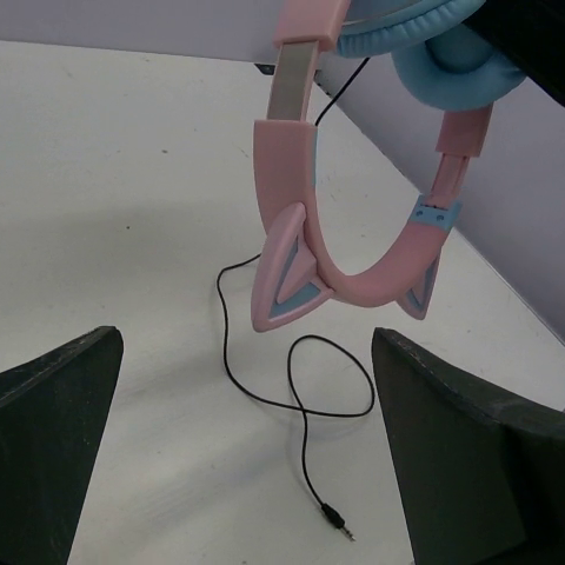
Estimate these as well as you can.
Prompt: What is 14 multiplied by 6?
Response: 14 multiplied by 6 is 84.

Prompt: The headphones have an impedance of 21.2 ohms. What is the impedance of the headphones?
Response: The headphones have an impedance of 21.2 ohms.

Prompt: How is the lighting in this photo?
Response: Dim and fairly even

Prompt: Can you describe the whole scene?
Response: A pair of pink headphones with blue ear cushions and cat ears is seen upside down over a white, slightly marked surface. A thin black cable curls across the surface and ends in a metal plug. Two dark gripper fingers come in from the lower left and lower right, and a plain greyish wall is behind.

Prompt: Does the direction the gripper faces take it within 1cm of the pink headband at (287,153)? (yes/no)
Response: no

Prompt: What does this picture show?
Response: Pink and blue headphones with cat-ear shapes hang upside down above a white surface, with a black audio cable lying below them.

